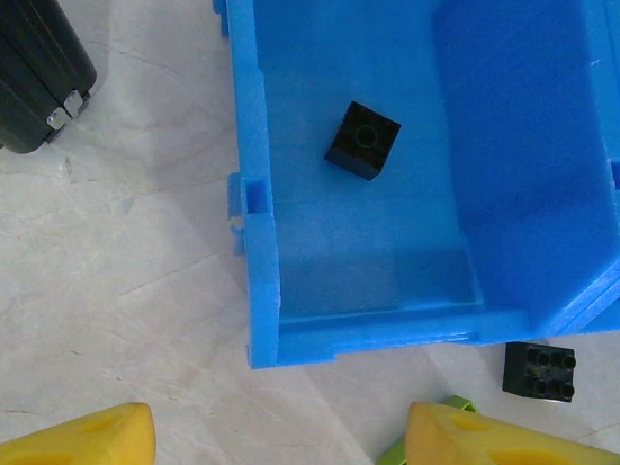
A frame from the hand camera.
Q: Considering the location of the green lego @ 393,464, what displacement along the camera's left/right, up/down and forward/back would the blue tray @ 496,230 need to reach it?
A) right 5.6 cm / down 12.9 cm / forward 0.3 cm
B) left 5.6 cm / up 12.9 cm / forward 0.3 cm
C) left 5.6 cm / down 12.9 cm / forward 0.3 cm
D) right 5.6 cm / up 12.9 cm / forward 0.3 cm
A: C
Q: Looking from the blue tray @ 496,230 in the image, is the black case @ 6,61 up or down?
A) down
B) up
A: B
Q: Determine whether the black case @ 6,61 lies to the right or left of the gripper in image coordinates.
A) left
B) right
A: A
